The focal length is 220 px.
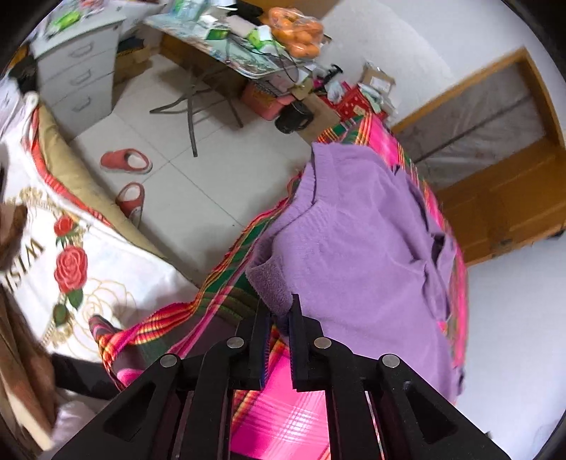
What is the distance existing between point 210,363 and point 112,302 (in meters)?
0.407

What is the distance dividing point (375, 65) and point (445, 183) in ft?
4.256

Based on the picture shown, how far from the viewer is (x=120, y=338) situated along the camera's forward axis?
0.137 m

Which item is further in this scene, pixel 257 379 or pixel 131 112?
pixel 131 112

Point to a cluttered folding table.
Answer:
(225, 46)

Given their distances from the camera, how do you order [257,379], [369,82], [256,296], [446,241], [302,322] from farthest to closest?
1. [369,82]
2. [446,241]
3. [256,296]
4. [302,322]
5. [257,379]

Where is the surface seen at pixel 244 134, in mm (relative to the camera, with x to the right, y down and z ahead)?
(-221, -648, 1183)

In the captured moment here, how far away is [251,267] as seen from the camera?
12.8cm

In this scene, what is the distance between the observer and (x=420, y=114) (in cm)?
114.8

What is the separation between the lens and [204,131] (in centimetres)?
103.2

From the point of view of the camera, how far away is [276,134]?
52.40 inches

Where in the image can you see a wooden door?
[502,198]

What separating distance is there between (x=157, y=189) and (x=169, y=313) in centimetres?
79.4

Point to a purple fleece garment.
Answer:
(357, 240)

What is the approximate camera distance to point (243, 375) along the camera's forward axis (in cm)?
6.6

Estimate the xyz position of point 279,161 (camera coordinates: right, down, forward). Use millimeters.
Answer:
(-11, -492, 1260)

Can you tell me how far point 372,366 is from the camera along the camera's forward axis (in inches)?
2.71

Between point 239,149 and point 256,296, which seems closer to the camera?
point 256,296

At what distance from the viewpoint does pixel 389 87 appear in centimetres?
104.1

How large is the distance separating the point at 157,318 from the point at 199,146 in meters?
1.028
